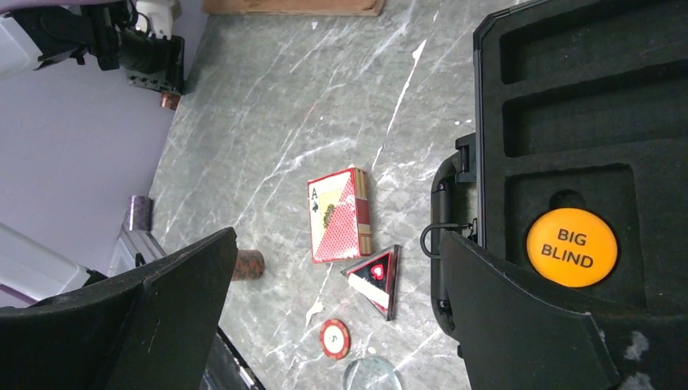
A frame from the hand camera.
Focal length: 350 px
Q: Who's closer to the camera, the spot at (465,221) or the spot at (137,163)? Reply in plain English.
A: Between the spot at (465,221) and the spot at (137,163), the one more in the foreground is the spot at (465,221).
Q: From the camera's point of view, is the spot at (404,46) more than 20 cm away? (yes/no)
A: Yes
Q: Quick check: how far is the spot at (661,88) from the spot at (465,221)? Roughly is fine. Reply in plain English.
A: Going straight from the spot at (661,88) to the spot at (465,221) covers 15 cm.
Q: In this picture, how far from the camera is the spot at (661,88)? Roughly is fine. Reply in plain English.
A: Seen from the camera, the spot at (661,88) lies at a depth of 20 cm.
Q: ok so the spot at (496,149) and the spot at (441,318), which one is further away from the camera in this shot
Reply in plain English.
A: Comparing the spot at (496,149) with the spot at (441,318), the object at greater depth is the spot at (441,318).
